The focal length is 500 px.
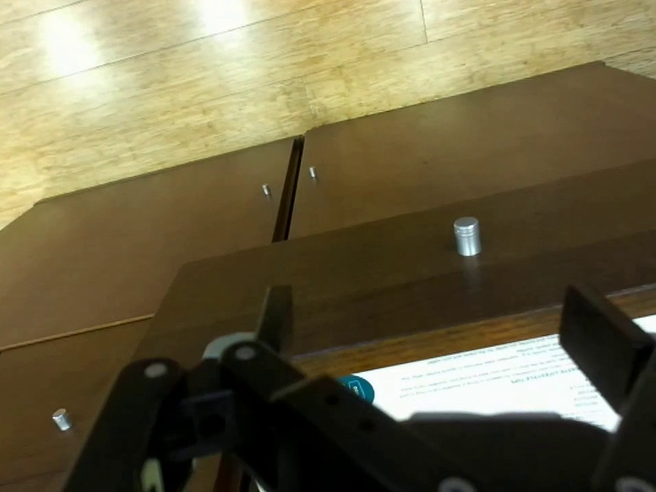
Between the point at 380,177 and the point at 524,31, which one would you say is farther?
the point at 524,31

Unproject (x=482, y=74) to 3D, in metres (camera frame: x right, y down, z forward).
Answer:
(0.376, -0.420, 1.223)

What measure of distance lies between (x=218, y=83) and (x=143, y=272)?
643 millimetres

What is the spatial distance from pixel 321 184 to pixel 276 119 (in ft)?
1.513

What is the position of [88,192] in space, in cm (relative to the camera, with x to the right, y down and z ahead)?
(-62.1, -13.9, 130.8)

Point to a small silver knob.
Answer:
(468, 236)

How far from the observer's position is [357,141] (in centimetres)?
107.7

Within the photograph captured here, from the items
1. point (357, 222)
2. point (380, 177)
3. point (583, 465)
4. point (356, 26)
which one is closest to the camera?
point (583, 465)

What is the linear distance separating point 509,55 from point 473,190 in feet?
2.220

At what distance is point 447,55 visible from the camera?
3.942 feet

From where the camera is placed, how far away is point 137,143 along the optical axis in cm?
129.3

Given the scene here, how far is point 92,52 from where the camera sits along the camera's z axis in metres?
1.192

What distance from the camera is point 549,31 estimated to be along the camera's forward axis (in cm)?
117.8

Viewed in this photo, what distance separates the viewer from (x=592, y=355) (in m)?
0.141

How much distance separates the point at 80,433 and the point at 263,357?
433mm

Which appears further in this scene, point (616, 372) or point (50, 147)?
point (50, 147)

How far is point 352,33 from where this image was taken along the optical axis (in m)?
1.177

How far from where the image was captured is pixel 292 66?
47.62 inches
